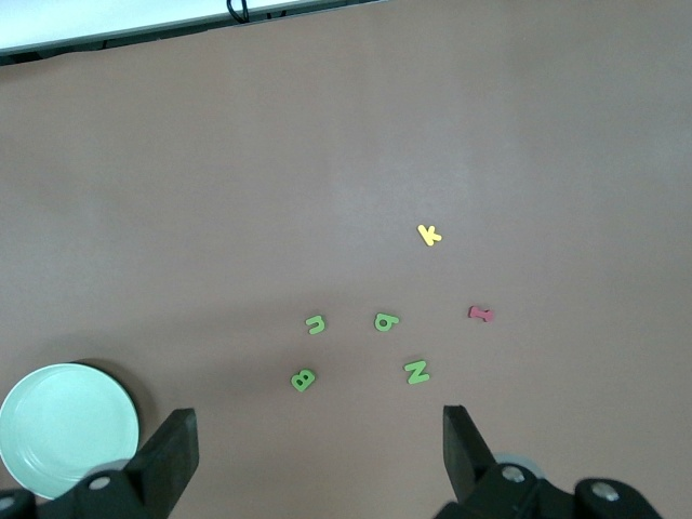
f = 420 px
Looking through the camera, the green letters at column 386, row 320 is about 60.7 centimetres away.
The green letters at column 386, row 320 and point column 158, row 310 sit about 33.2 centimetres from each other.
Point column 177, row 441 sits 13.2 centimetres from the camera.
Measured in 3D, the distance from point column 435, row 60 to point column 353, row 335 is 41.4 centimetres.
